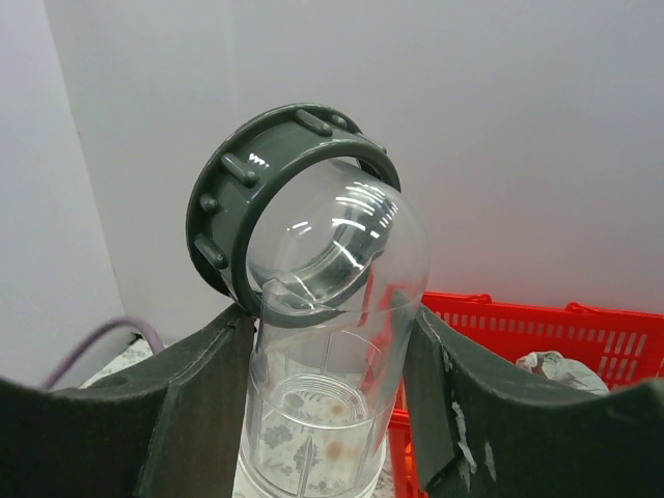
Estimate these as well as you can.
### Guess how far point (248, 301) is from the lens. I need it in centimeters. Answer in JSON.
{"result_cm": 11.2}

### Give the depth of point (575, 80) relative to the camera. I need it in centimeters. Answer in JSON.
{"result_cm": 57.8}

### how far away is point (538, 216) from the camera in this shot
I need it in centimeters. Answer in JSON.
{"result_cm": 67.1}

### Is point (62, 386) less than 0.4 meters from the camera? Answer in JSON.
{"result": false}

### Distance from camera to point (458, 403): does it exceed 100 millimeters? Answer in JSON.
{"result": false}

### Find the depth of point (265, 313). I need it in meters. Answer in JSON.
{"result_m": 0.115}

